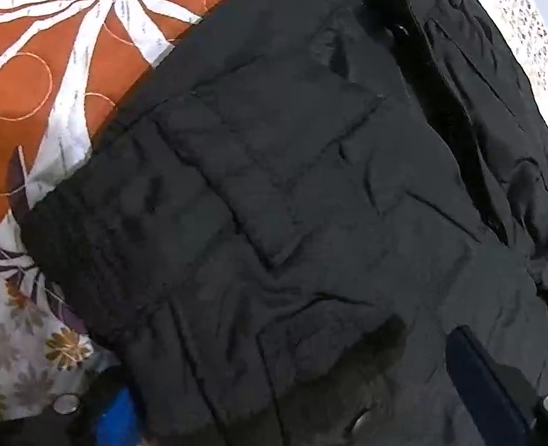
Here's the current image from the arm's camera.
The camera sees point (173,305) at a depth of 91 millimetres.
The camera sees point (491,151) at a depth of 181 millimetres.
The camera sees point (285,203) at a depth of 108 millimetres.
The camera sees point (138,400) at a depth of 87 millimetres.
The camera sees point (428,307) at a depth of 141 millimetres.
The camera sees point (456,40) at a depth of 170 millimetres.
